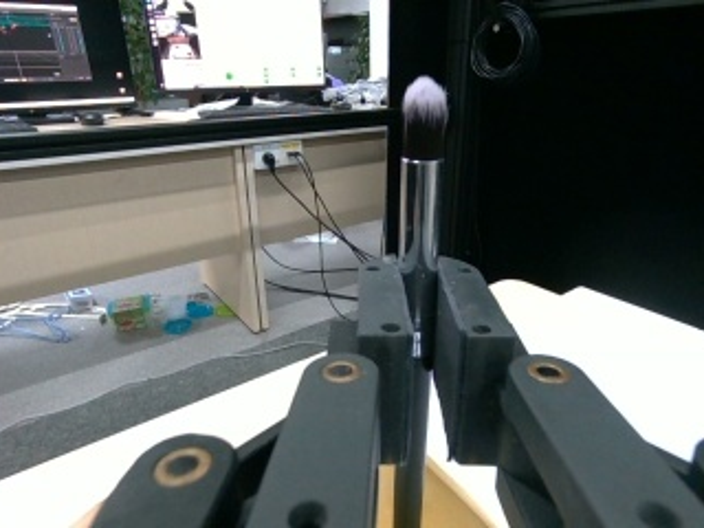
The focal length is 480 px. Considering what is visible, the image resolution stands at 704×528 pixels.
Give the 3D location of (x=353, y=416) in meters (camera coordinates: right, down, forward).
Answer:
(0.000, 0.021, 0.066)

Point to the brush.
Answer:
(423, 166)

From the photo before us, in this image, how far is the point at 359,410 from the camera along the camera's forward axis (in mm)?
67

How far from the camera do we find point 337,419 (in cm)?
6.6

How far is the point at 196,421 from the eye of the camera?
41.0cm

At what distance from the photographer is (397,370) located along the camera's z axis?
8.6 cm

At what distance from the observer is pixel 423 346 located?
4.58 inches

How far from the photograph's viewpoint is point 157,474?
5.9 centimetres

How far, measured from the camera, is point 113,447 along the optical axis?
40.0 centimetres

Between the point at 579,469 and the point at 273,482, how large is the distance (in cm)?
3.6

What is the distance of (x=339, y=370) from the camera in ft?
0.254

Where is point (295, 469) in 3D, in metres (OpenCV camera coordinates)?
(-0.007, 0.025, 0.058)
